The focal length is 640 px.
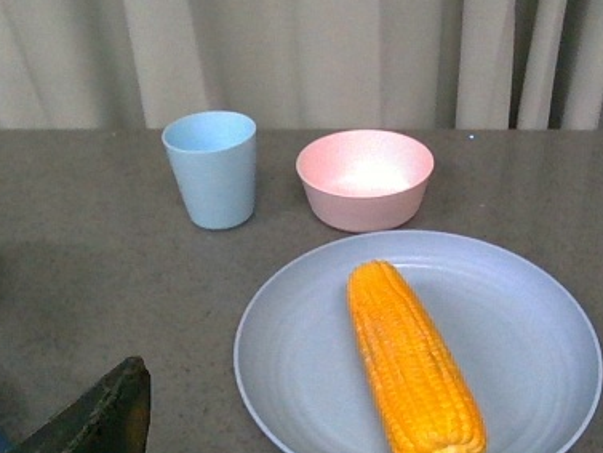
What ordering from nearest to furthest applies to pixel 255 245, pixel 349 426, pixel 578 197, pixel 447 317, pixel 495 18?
pixel 349 426 < pixel 447 317 < pixel 255 245 < pixel 578 197 < pixel 495 18

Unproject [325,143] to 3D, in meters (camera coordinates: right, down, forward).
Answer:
(0.023, -0.078, 0.599)

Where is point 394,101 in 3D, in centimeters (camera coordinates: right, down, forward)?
(10.4, -14.0, 70.9)

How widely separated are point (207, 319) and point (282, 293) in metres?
0.061

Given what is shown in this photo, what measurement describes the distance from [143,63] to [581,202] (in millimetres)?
475

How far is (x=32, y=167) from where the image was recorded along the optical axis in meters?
0.694

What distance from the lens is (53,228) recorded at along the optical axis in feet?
1.931

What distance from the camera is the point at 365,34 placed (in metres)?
0.657

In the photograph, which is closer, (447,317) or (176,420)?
(176,420)

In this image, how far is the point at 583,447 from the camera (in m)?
0.349

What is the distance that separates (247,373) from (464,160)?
14.61 inches

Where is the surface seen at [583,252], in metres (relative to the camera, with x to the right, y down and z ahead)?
(0.233, 0.021, 0.508)

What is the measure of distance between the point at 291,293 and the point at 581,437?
0.209 m

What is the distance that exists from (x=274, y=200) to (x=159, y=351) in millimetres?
208

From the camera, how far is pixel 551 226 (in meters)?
0.543

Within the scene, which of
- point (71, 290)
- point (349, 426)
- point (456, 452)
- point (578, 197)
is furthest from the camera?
point (578, 197)

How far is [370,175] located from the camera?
608 millimetres

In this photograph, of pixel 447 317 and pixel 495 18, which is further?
pixel 495 18

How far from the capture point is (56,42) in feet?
2.309

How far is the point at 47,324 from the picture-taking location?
0.475 m

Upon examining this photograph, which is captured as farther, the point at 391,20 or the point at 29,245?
the point at 391,20

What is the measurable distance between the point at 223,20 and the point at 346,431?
480 mm

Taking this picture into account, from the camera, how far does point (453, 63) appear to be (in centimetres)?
70.3
